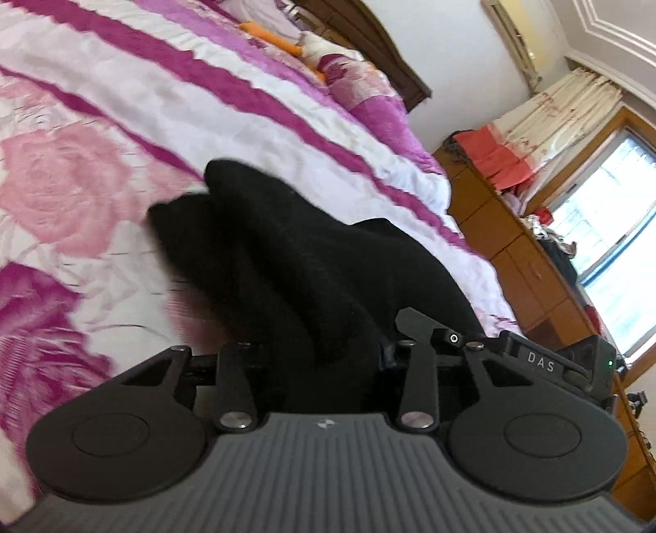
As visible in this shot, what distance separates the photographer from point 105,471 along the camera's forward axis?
0.04m

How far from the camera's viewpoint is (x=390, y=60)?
1.80m

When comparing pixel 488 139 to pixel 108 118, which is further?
pixel 488 139

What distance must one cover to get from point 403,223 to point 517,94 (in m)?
2.65

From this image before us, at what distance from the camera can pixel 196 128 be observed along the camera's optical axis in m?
0.27

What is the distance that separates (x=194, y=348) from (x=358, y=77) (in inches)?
45.33

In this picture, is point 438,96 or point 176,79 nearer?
point 176,79

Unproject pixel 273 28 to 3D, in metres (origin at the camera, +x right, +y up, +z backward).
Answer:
(-0.295, 1.254, -1.311)

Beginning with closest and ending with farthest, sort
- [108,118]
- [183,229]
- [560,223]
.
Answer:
[183,229] < [108,118] < [560,223]

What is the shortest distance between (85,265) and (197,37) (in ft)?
2.38

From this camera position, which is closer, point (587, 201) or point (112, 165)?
point (112, 165)

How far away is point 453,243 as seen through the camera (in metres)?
0.76

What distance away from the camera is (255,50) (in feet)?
2.97

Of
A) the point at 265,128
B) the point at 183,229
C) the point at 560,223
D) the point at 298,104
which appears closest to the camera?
the point at 183,229

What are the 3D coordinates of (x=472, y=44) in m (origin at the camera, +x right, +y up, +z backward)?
(1.122, 1.649, -1.746)

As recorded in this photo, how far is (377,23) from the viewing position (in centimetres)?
158.6

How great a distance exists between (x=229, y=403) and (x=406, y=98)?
2.40 metres

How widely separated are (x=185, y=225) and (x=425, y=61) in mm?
2369

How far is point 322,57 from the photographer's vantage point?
1.18 meters

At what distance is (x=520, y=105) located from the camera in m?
2.04

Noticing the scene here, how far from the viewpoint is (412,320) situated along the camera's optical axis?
16.7 cm

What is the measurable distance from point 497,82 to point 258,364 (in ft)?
9.38

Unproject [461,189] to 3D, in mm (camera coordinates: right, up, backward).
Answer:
(1014, 518, -2120)
